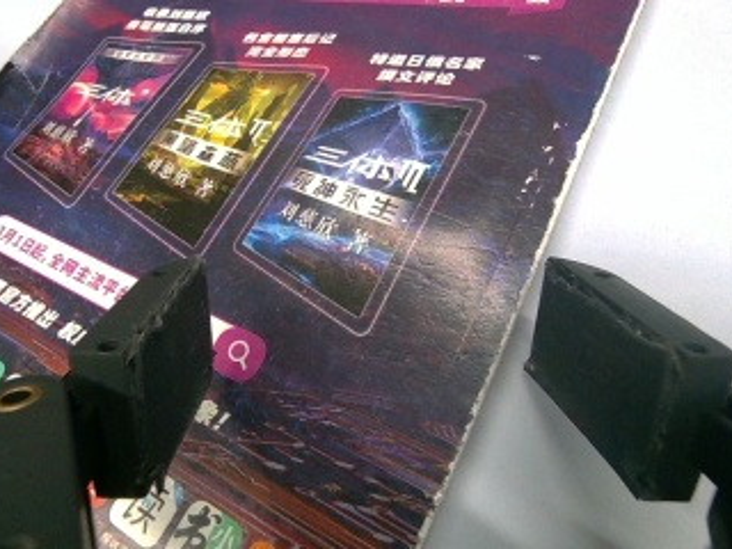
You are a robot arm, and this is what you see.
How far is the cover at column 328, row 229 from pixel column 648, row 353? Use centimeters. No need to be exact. roughly 8 cm
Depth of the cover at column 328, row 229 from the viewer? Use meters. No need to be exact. roughly 0.12 m
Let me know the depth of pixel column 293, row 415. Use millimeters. roughly 105 mm
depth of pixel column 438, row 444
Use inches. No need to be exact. roughly 4 in
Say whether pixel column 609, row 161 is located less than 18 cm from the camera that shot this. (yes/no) yes
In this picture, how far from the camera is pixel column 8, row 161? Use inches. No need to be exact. roughly 6 in
